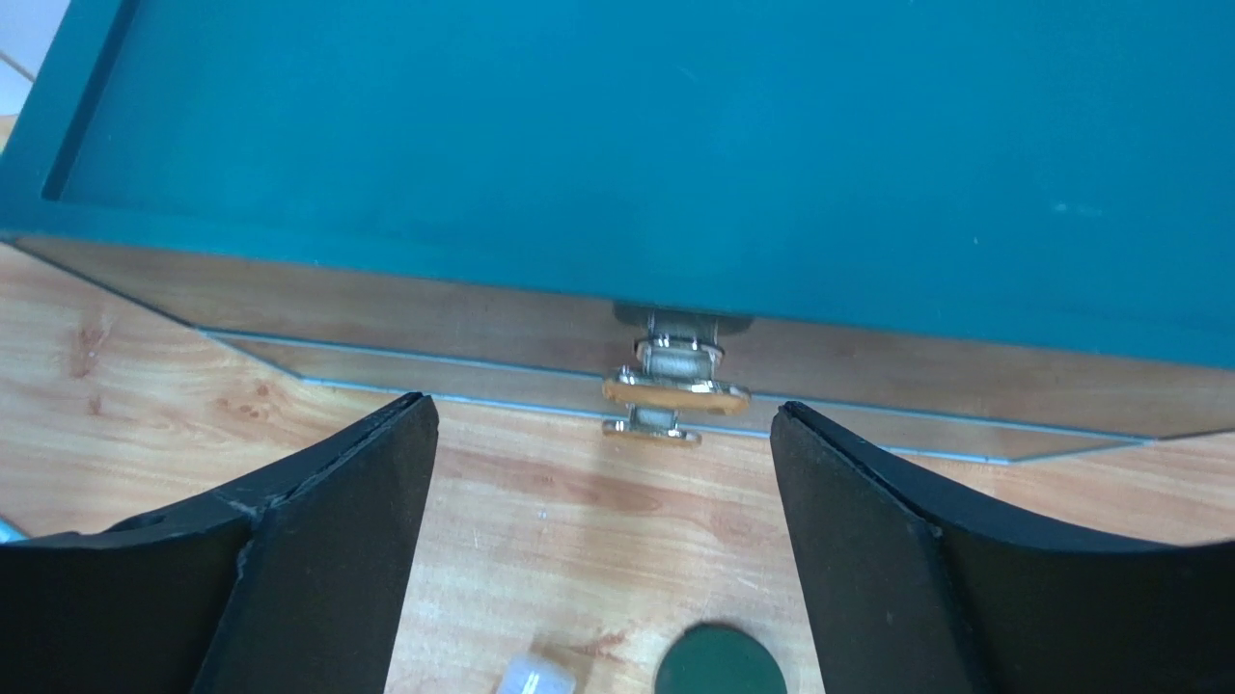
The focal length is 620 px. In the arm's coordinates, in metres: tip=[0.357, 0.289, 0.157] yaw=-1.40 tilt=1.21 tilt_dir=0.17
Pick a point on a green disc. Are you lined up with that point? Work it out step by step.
Green disc: pixel (718, 663)
Spot straight below the gripper: (611, 482)
Offset right in the image: about 0.043 m
Offset up in the image: about -0.073 m
Image right, in the arm's axes = (cos(yaw), sin(yaw)) = (cos(-1.40), sin(-1.40)) = (0.170, -0.985)
Image up, in the arm's axes = (-sin(yaw), cos(yaw)) = (0.985, 0.170)
Move = offset right * image right + offset up * image up = 0.043 * (0.170, -0.985) + (-0.073) * (0.985, 0.170) = (-0.065, -0.055) m
Target = tip + move = (0.357, 0.289) + (-0.065, -0.055) = (0.292, 0.234) m
Distance to move = sqrt((-0.065)^2 + (-0.055)^2) = 0.085 m
Lined up (within 0.02 m)? 0.085 >= 0.02, so no
